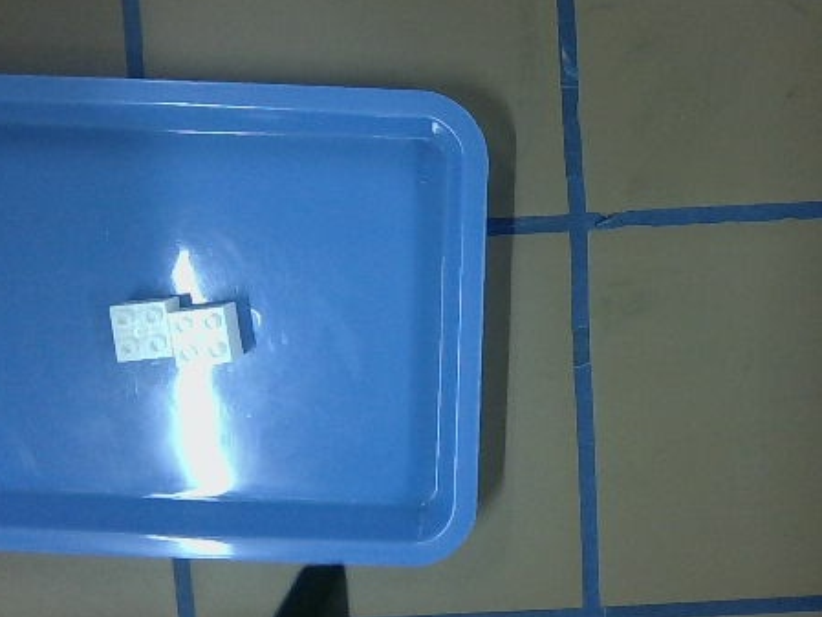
The left/right gap between the gripper fingers and the tray located at (315, 198) measures 14.1 cm left.
The TCP, moving up or down in the tool frame to center on the tray located at (315, 198), needs to go 6.2 cm up.
The forward offset of the tray located at (315, 198) from the gripper's fingertips along the gripper's pointing direction is 33.7 cm.
